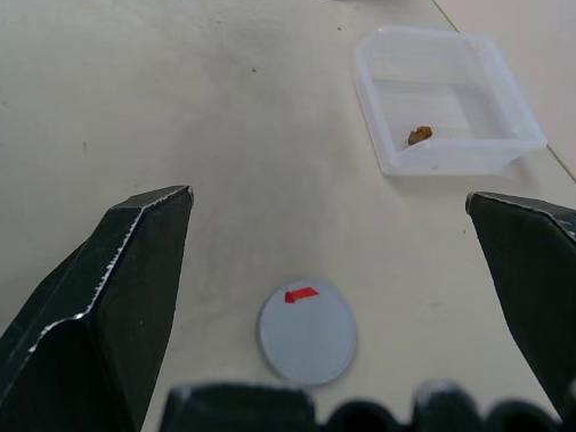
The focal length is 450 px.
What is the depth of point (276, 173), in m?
0.266
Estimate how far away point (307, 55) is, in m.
0.335
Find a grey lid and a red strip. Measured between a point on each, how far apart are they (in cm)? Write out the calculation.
Grey lid: at (307, 329), depth ~ 21.8 cm
Red strip: at (307, 292), depth ~ 22.9 cm
Gap across the image ~ 1.5 cm
Depth gap = 22.9 - 21.8 = 1.1 cm
Straight-line distance = sqrt(gap across the image**2 + depth gap**2) = sqrt(1.5**2 + 1.1**2) = 1.9 cm
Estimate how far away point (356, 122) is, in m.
0.309
